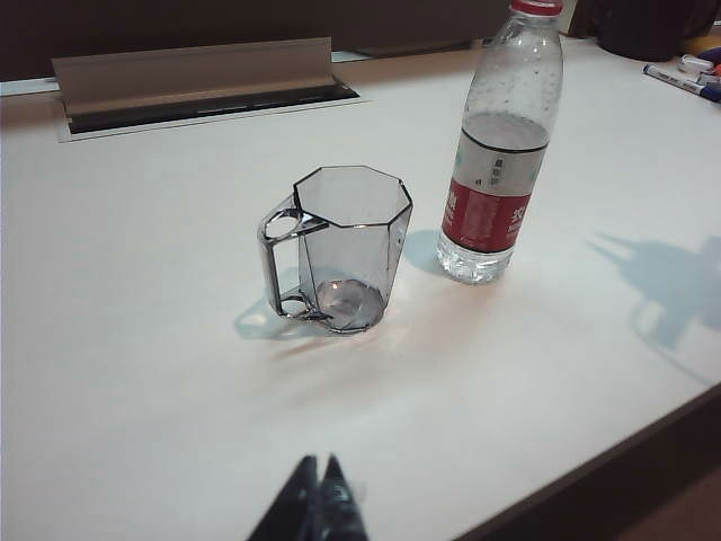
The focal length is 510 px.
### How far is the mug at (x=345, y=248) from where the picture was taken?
Roughly 13.0 inches.

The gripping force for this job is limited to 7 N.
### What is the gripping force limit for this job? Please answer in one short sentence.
The gripping force limit is 7 N.

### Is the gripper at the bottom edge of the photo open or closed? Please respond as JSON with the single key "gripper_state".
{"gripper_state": "closed"}

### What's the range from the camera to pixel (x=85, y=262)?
Roughly 16.9 inches.

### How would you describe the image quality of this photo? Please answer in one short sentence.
The image is somewhat soft and slightly grainy, but the main objects remain clearly recognizable.

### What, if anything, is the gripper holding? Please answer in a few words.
Nothing; it is empty.

